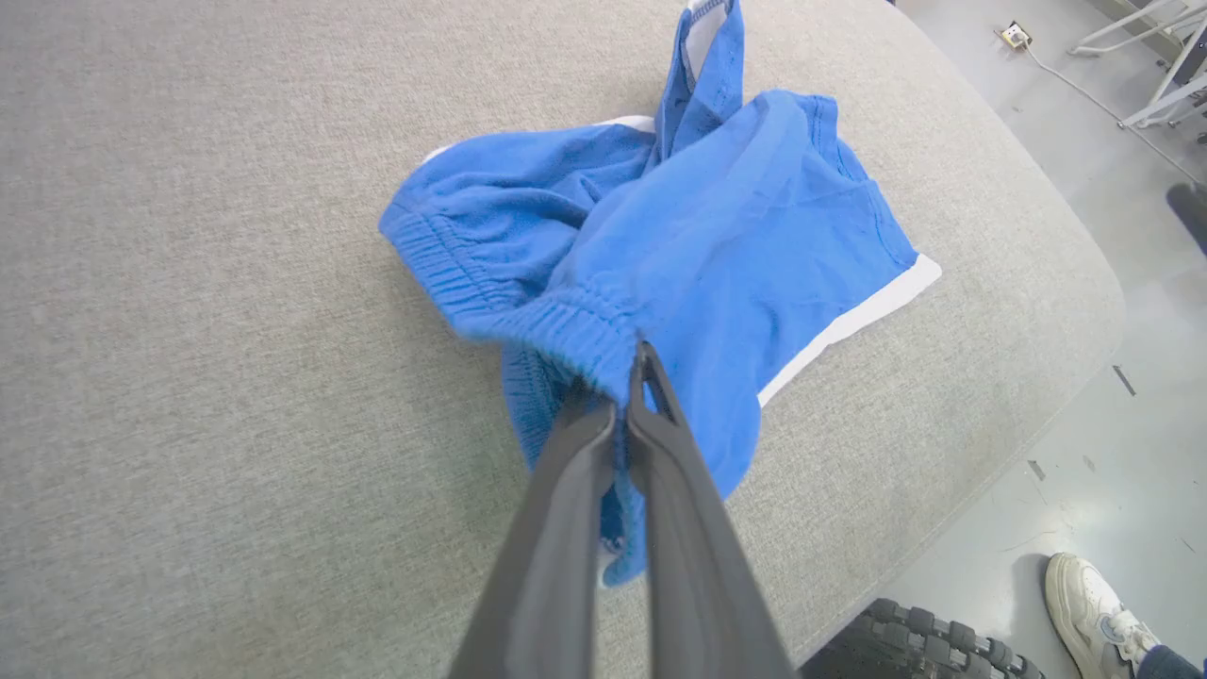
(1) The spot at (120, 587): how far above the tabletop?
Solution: ~0.000 m
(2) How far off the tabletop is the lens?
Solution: ~0.188 m
